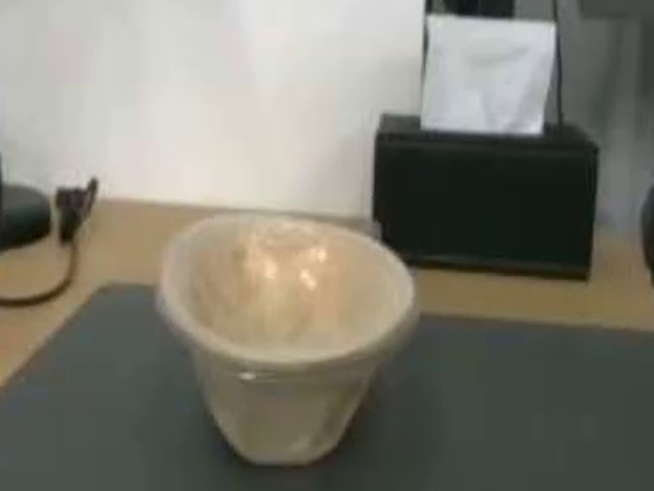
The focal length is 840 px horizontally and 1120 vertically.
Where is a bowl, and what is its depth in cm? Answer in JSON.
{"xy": [287, 308], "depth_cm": 56.4}
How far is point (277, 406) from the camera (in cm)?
43.3
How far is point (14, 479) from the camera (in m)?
0.459
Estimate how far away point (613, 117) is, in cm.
284.7
